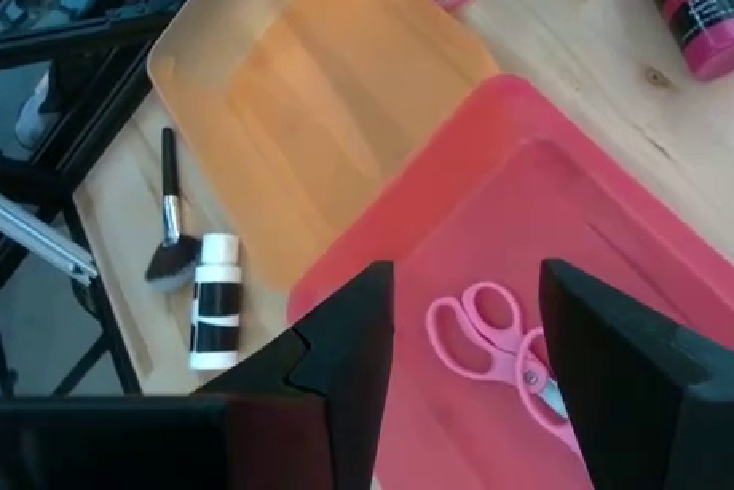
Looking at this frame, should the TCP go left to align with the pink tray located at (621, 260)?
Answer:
No.
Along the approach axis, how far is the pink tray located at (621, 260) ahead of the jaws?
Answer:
6.0 in.
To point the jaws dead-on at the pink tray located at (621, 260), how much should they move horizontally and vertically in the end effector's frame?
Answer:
Right: 3.6 in, down: 2.8 in.
